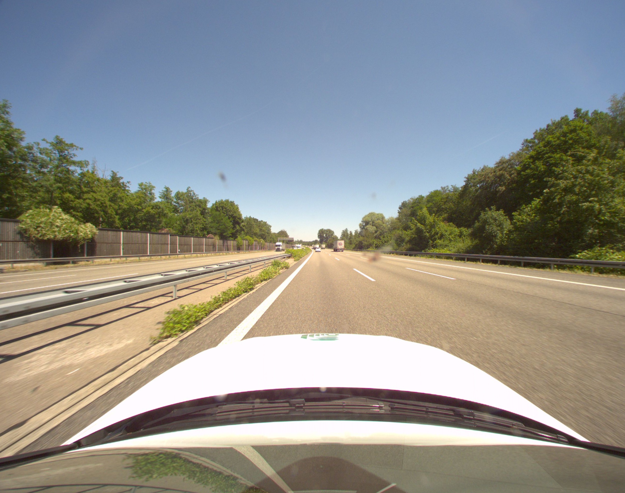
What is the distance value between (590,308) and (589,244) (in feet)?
45.2

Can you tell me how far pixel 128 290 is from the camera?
16.6ft

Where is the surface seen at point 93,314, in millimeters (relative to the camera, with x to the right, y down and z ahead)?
(-5189, 1584, 5429)

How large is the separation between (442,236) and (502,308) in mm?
35182

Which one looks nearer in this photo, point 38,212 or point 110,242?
point 38,212

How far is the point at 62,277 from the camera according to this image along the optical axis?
1288cm

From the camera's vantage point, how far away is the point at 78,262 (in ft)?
77.5

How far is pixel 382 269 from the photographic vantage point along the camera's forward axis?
1598 centimetres

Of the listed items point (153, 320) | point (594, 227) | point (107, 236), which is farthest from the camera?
point (107, 236)

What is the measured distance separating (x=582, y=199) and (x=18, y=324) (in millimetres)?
23397

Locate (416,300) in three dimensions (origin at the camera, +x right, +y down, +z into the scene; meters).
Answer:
(2.79, 1.52, 6.55)

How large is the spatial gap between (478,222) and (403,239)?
77.2ft

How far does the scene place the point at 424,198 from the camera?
7465 centimetres

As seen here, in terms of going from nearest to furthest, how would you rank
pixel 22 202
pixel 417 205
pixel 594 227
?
pixel 594 227, pixel 22 202, pixel 417 205

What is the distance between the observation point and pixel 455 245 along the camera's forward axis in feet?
108

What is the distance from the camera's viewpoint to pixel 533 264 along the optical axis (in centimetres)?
1763

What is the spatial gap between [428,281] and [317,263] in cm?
1298

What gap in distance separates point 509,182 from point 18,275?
207ft

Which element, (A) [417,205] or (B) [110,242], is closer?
(B) [110,242]

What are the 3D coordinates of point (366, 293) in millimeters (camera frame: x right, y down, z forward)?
(1642, 1570, 7750)

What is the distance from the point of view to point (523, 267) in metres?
15.1

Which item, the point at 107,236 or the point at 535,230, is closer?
the point at 535,230

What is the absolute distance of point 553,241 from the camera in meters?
16.7
